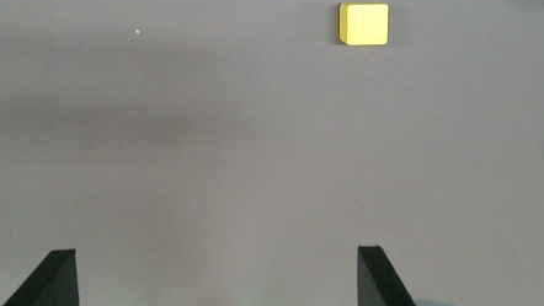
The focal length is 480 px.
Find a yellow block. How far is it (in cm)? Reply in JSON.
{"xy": [362, 20], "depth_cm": 58.1}
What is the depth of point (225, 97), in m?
0.65
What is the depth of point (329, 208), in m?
0.68
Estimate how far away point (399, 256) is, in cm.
69.8
